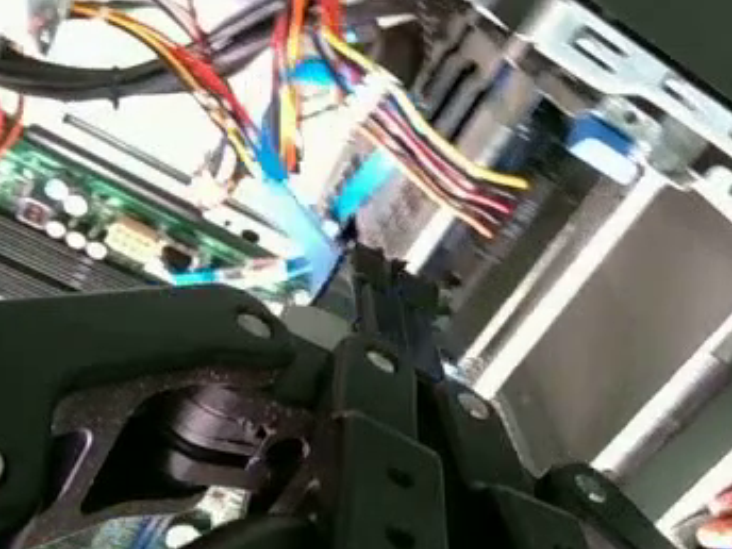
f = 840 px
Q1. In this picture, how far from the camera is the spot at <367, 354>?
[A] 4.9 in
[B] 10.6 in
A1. A

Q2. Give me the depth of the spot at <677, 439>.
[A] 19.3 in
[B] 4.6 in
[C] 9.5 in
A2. C

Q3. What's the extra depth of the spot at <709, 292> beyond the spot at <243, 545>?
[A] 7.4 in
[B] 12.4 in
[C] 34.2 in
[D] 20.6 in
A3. A

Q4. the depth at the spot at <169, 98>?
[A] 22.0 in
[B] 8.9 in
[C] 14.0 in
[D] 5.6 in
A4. C

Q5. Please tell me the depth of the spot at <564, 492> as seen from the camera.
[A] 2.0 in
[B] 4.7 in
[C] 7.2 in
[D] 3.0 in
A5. B

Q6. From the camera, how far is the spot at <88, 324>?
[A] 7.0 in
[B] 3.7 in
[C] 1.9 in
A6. B

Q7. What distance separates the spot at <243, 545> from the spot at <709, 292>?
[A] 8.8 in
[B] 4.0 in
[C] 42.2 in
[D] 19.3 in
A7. A

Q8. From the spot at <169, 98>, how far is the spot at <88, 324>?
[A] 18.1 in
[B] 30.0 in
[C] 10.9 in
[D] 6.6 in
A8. C

